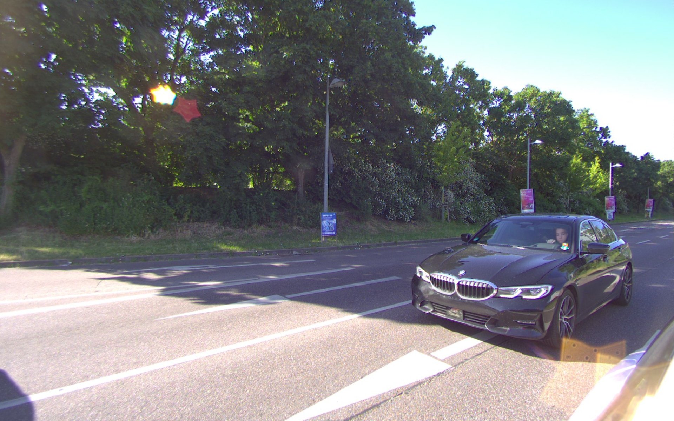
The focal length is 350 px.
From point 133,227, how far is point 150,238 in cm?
63

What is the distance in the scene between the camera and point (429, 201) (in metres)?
24.6

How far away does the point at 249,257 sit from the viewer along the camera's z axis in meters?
10.6

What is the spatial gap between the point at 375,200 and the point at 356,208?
1.19 m

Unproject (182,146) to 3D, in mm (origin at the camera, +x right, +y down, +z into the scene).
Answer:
(-5386, -2086, 12513)

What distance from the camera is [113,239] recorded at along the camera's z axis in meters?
11.5

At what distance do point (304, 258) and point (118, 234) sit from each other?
21.9 feet

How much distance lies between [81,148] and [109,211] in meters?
4.46

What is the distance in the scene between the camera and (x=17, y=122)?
10.1 meters

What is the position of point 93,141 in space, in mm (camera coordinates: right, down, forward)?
(-10195, -2678, 14884)

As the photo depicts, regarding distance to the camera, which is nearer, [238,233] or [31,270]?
[31,270]

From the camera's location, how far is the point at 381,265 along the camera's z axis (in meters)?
9.24

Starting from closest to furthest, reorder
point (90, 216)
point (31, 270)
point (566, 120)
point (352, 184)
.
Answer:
point (31, 270)
point (90, 216)
point (352, 184)
point (566, 120)

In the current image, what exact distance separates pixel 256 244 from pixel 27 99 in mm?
7649

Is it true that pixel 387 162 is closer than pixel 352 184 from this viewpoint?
No

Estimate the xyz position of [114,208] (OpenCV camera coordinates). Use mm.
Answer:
(-7614, 64, 12179)

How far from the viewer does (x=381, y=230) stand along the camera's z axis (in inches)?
704

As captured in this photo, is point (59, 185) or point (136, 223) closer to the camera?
point (136, 223)

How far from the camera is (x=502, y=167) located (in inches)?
1276

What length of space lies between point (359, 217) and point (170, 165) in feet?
32.3

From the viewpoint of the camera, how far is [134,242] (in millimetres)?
11445

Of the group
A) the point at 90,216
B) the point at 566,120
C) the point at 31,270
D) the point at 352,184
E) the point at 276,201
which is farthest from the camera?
the point at 566,120

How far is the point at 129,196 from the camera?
496 inches
